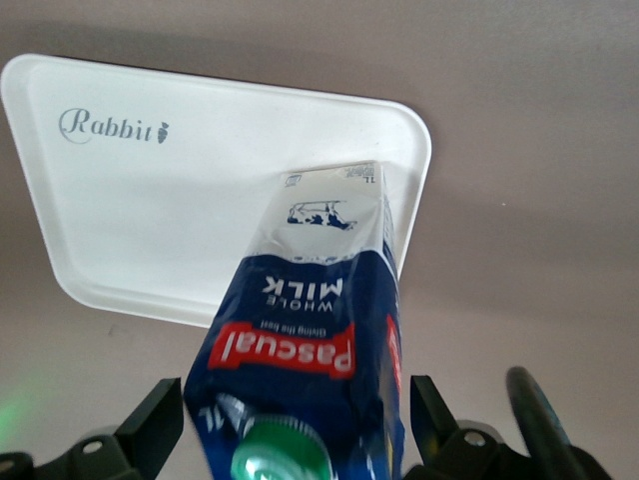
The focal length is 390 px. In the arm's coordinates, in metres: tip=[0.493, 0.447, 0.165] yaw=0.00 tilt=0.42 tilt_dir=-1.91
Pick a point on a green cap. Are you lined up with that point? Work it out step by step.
Green cap: at (274, 452)
Spot straight below the gripper: (336, 215)
Gap right in the picture ≈ 0.003 m
Gap up in the picture ≈ 0.021 m (measured in the arm's xy plane; from this camera angle, the point appears below the landing spot)
Picture right, in the arm's axes = (cos(yaw), sin(yaw)) = (cos(0.00), sin(0.00)) = (1.000, 0.000)
Picture up, in the arm's axes = (-sin(yaw), cos(yaw)) = (0.000, 1.000)
Move = gap right * picture right + gap up * picture up = 0.003 * (1.000, 0.000) + 0.021 * (0.000, 1.000) = (0.003, 0.021) m
New position = tip + move = (0.493, 0.447) + (0.003, 0.021) = (0.496, 0.468) m
Length of the move = sqrt(0.003^2 + 0.021^2) = 0.021 m
Lined up (within 0.02 m)? 0.021 >= 0.02, so no
